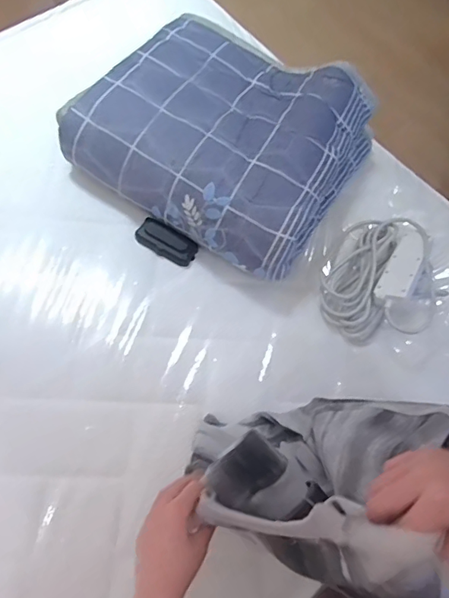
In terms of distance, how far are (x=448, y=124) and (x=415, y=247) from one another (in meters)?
1.215

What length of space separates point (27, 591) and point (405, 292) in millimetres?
703

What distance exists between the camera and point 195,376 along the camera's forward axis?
75.7 cm

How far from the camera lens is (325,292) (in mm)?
781

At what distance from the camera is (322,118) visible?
2.596 ft

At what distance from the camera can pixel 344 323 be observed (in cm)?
78.8

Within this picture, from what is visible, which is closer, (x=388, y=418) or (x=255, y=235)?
(x=388, y=418)

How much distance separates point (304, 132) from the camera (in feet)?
2.526

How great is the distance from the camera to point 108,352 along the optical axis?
2.449ft

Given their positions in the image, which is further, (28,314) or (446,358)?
(446,358)

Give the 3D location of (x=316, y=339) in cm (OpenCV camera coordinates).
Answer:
(15.6, 6.8, 78.6)

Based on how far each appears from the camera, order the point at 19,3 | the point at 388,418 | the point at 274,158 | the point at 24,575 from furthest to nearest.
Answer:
the point at 19,3 → the point at 274,158 → the point at 24,575 → the point at 388,418

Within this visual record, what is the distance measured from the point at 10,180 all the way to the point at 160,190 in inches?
11.97

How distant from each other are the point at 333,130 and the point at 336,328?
338 millimetres

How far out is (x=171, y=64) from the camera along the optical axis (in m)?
0.845

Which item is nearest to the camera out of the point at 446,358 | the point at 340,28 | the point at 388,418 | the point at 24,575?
the point at 388,418

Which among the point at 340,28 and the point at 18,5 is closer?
the point at 18,5

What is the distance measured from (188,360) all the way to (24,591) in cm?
38.5

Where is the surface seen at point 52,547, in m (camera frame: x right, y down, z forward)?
(-0.237, 0.342, 0.640)

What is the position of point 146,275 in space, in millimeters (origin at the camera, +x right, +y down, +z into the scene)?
(-134, -41, 805)

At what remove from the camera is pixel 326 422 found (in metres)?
0.507

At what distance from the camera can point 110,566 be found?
619 mm

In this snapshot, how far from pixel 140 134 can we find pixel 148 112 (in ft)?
0.147
